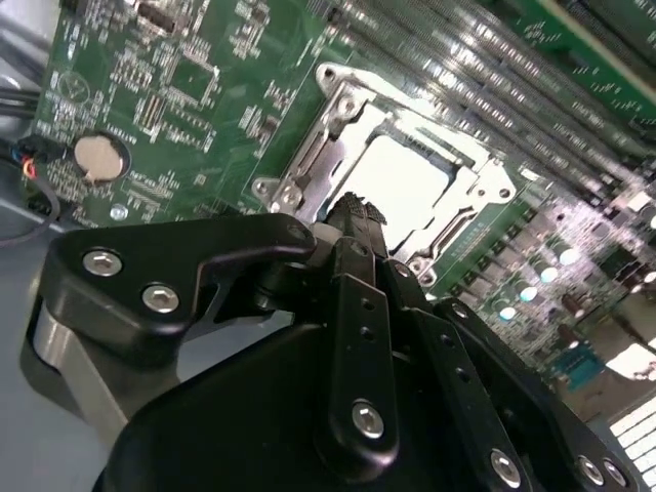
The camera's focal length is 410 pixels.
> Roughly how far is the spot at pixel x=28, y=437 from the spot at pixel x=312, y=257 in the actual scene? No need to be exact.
It comes to 27 cm.
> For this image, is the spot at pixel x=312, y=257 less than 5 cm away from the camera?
Nope.
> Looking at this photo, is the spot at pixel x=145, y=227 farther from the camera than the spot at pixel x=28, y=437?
Nope.
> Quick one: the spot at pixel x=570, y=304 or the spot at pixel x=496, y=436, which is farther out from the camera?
The spot at pixel x=570, y=304 is further.
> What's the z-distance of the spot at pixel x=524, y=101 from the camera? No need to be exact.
That's 16 cm.
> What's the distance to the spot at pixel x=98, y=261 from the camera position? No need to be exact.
Maybe 7 cm.
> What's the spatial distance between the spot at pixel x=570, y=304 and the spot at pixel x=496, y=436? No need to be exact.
That's roughly 17 cm.
